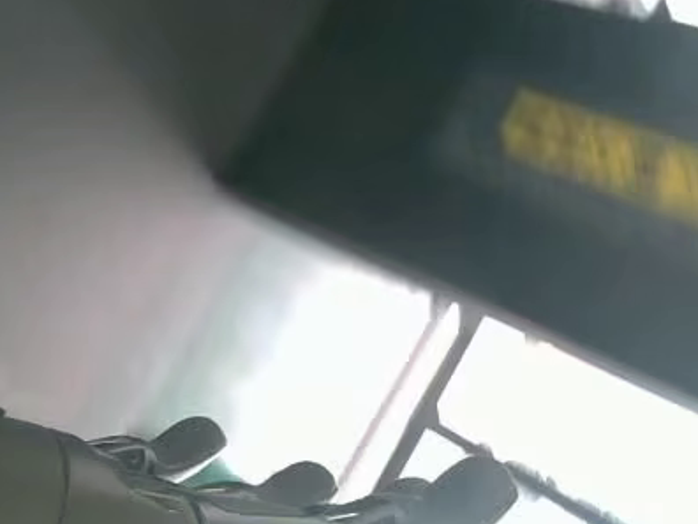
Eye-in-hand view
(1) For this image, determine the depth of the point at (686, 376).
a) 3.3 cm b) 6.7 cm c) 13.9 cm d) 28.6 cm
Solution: d
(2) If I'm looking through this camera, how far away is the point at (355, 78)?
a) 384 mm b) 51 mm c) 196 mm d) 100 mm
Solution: a
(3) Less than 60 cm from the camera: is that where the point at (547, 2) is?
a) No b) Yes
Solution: b
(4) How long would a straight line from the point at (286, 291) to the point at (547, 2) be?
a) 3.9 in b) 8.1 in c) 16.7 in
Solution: b
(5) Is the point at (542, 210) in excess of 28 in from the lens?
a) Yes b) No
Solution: b
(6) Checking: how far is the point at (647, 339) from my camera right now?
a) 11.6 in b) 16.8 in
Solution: a
